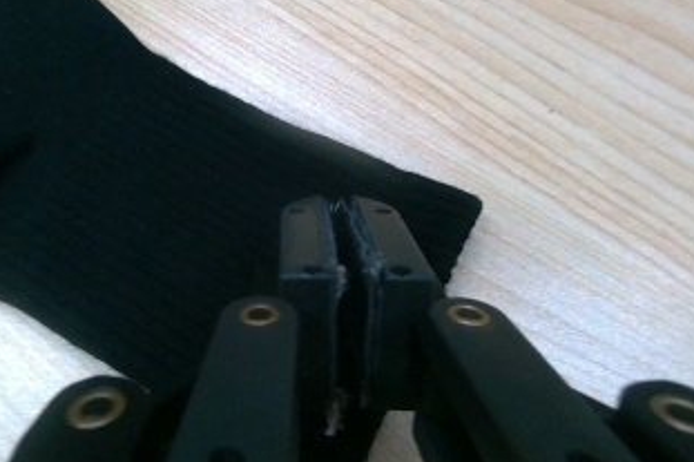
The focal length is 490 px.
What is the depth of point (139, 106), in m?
0.13
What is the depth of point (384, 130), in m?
0.13
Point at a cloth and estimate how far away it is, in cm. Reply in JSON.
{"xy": [50, 177], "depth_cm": 12.2}
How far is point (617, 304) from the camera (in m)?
0.11
